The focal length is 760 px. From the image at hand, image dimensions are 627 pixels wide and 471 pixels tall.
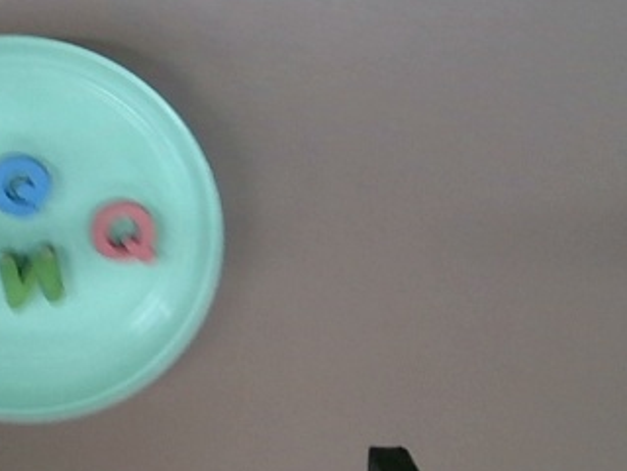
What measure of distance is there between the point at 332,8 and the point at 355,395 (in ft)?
0.709

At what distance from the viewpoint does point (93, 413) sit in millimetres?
421

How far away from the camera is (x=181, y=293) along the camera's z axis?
0.392 meters

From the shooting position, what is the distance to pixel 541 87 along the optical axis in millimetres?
411

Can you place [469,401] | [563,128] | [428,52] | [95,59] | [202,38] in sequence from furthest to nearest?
[469,401], [563,128], [428,52], [202,38], [95,59]

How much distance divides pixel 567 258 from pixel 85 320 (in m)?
0.266

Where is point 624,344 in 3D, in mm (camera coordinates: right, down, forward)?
(175, 61, 471)

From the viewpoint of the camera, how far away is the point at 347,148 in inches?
15.79

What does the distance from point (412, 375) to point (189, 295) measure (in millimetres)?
142

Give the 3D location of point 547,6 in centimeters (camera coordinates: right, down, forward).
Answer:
(11.7, -11.6, 39.8)

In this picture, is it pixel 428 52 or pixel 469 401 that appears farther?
pixel 469 401

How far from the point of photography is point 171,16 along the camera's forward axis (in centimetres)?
36.2

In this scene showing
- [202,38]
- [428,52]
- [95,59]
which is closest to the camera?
[95,59]

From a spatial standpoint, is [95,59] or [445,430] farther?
[445,430]

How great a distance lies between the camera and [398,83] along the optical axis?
39.6cm

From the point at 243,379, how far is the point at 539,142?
0.205 meters

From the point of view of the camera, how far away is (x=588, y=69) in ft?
1.356

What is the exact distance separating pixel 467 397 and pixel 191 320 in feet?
0.572

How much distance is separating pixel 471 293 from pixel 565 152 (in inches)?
3.58

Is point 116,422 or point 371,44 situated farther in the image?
point 116,422

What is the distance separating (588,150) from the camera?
0.428m

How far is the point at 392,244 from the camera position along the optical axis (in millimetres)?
423

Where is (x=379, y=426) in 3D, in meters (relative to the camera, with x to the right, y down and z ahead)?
(0.036, 0.110, 0.458)
